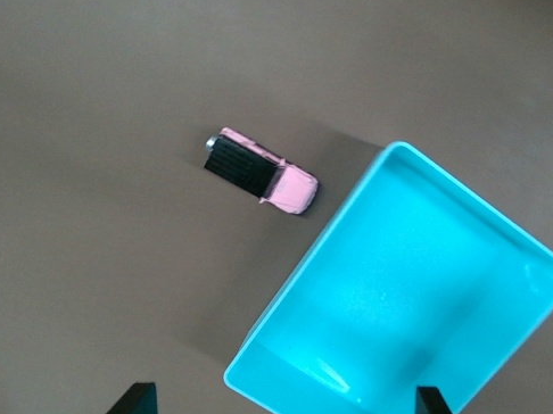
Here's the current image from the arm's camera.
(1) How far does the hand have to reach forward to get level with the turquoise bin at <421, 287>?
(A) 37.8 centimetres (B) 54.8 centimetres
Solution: A
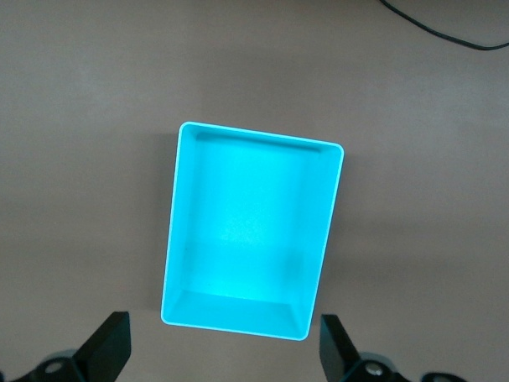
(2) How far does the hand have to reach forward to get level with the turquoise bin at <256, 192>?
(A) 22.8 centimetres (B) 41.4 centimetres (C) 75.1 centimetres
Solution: B
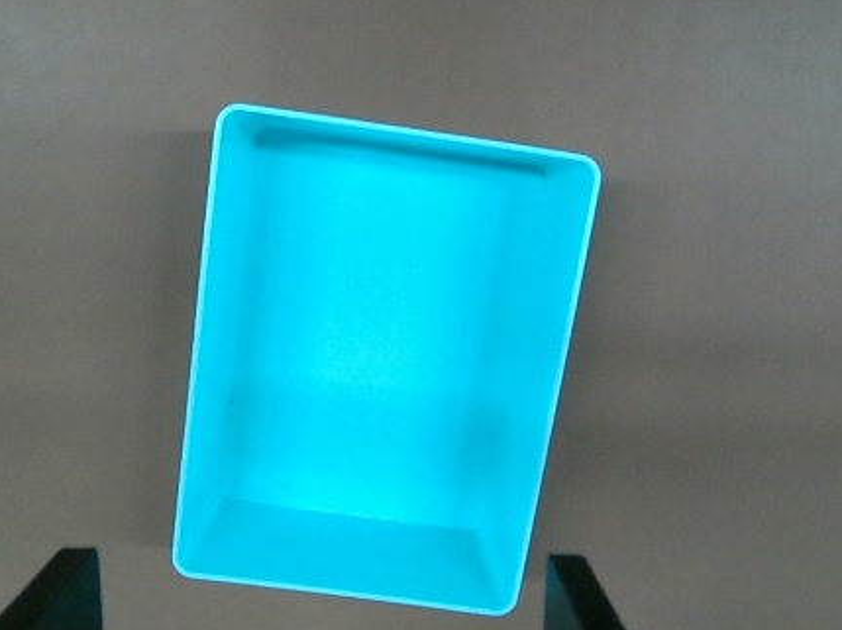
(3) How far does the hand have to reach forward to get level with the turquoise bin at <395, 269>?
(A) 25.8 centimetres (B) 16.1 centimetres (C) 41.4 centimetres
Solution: C
